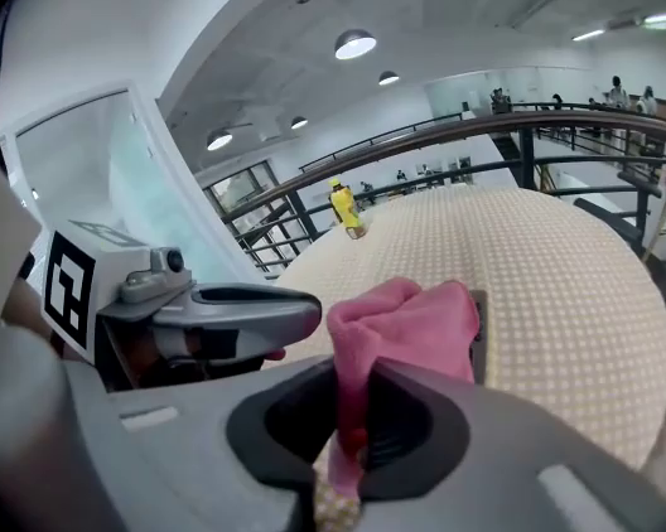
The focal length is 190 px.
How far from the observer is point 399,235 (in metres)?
0.547

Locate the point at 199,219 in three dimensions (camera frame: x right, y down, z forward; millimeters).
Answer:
(-1171, -393, 1490)

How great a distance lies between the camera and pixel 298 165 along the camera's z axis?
7404mm

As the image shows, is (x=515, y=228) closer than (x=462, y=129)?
Yes

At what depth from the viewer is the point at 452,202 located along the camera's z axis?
0.551m

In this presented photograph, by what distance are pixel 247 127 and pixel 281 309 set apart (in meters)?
5.473

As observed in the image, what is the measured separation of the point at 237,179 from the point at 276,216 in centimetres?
189.0

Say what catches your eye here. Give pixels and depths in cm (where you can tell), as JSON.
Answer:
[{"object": "yellow bottle", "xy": [347, 208], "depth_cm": 59.6}, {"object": "cloth", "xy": [400, 319]}]

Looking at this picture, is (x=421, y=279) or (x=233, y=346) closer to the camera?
(x=233, y=346)

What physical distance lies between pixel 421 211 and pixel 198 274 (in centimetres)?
248.9

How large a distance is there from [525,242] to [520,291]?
149 mm

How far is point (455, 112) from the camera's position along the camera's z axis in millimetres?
4467

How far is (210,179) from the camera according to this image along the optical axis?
470.0 cm

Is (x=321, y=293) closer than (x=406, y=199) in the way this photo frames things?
Yes

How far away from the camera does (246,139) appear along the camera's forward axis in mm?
4394

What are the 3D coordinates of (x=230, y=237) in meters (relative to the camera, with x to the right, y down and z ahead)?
(-0.982, -0.265, 1.715)

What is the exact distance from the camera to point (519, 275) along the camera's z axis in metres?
0.251

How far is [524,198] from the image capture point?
0.390m
